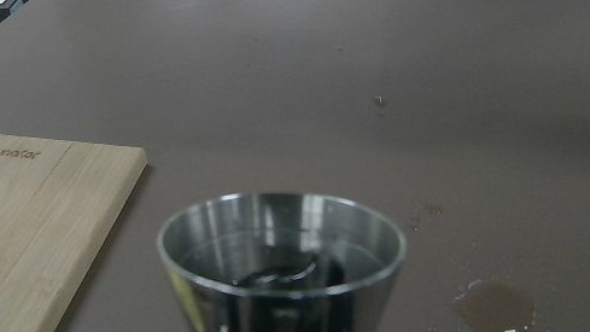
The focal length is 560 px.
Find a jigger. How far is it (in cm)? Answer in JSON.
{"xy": [281, 277], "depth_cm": 12.7}
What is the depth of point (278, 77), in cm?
56.0
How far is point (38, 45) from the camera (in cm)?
66.8
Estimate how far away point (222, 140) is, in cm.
48.5
